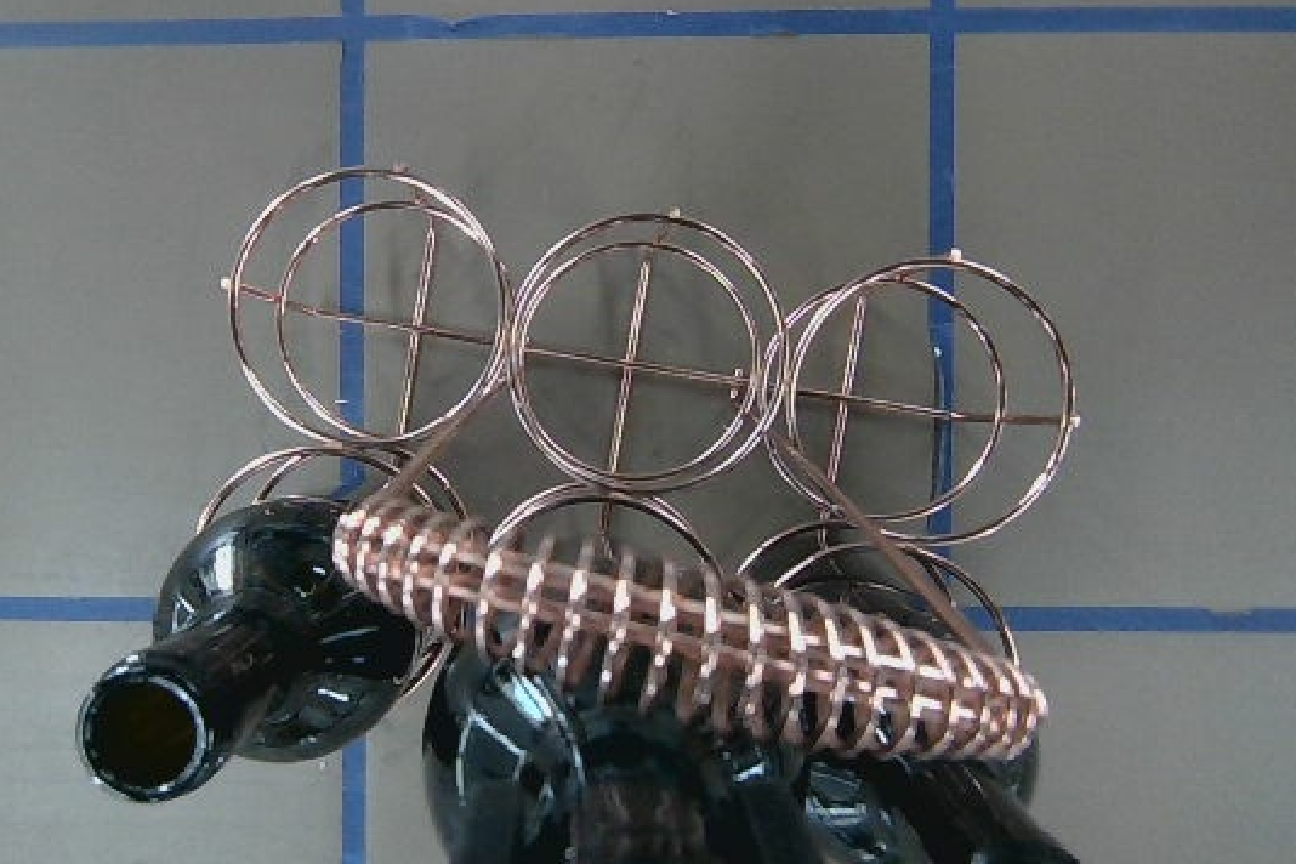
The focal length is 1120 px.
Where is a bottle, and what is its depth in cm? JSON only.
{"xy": [270, 666], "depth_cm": 24.1}
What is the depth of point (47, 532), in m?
0.47
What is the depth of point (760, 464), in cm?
45.4
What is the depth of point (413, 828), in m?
0.47
